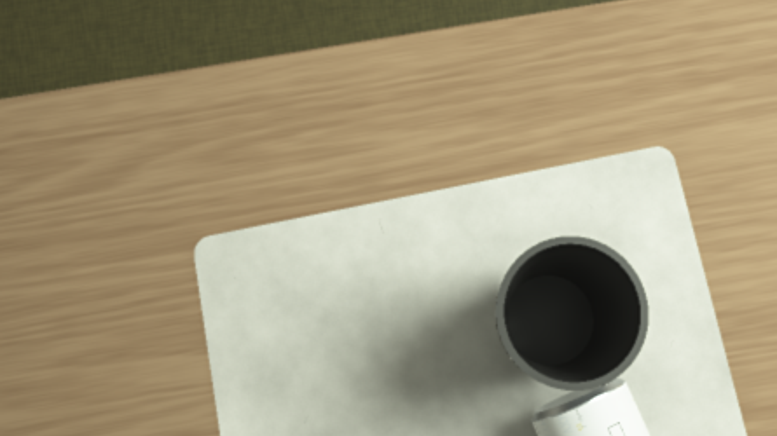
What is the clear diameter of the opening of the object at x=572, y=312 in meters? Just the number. 0.077
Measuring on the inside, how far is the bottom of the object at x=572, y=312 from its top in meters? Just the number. 0.121
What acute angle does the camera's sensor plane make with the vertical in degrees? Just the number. 81
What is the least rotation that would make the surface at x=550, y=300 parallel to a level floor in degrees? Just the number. 0
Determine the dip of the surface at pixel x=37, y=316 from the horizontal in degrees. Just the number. 0
